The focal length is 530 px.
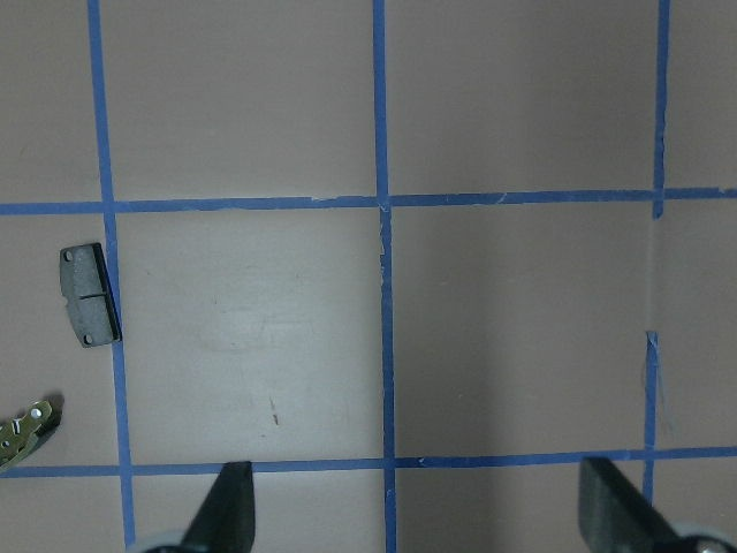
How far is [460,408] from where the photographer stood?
0.49 m

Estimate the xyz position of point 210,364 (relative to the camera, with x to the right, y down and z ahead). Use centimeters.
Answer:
(-14.5, 7.7, 48.0)

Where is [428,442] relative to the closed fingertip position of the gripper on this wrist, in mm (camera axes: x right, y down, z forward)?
(40, 93, 331)

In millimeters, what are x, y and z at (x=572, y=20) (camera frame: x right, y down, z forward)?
(172, -221, 455)

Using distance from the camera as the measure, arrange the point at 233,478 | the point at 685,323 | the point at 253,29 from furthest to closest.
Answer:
1. the point at 685,323
2. the point at 253,29
3. the point at 233,478

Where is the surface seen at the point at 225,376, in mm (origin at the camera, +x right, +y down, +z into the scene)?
(-132, 88, 482)

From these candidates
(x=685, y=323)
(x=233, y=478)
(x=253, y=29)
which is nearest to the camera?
(x=233, y=478)

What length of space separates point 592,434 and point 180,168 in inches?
17.38

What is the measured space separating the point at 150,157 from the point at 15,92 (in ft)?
0.41

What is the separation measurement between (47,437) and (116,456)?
60 mm

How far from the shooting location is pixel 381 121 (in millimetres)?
461

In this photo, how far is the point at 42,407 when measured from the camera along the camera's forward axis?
0.47 meters

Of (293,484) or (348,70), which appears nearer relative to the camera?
(348,70)

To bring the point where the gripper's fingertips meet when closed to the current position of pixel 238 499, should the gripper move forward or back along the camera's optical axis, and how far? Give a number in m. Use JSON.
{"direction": "back", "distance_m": 0.030}

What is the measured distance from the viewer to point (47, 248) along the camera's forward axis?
1.532 ft

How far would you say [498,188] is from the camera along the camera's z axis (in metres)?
0.47

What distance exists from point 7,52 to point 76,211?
0.14m

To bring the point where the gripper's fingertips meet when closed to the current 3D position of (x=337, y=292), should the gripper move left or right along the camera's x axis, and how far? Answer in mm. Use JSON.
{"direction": "left", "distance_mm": 42}

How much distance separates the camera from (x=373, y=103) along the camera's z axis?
0.46 m

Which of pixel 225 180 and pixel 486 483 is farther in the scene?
pixel 486 483

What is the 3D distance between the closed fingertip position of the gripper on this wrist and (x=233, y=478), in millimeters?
55

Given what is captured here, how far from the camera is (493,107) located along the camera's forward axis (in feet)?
1.51

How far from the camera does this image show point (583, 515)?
143 millimetres

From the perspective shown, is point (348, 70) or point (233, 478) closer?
point (233, 478)

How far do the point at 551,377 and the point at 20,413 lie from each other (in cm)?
48.2

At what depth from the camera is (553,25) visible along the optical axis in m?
0.46

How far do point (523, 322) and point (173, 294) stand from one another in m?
0.31
